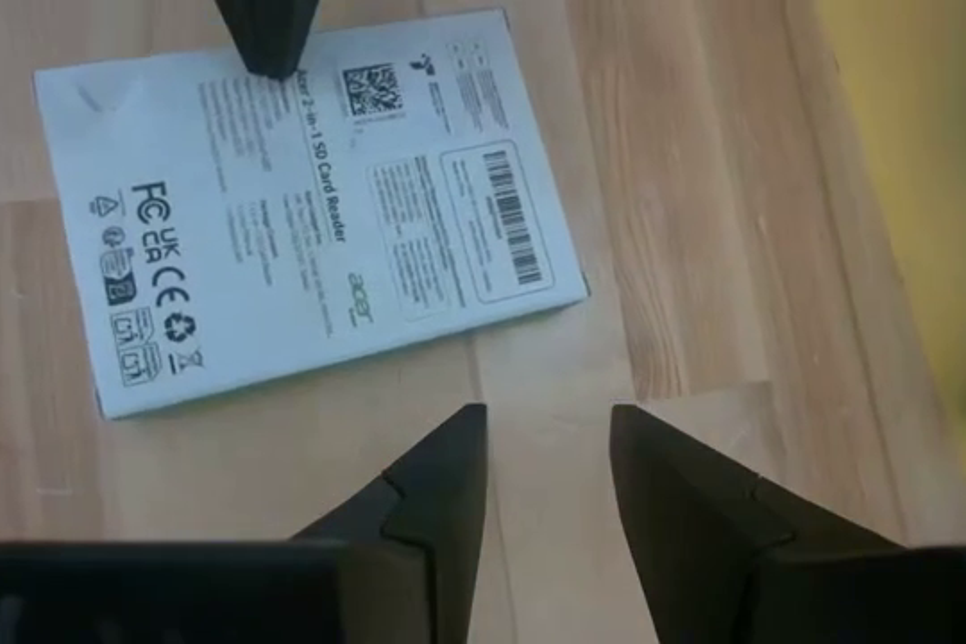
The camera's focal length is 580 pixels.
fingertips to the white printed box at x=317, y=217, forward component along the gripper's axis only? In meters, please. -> 0.046 m ahead.
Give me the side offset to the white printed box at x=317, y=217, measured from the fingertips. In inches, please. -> About 2.1 in left, I think.
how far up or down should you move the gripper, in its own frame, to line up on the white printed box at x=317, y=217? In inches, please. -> It's 1.2 in up.
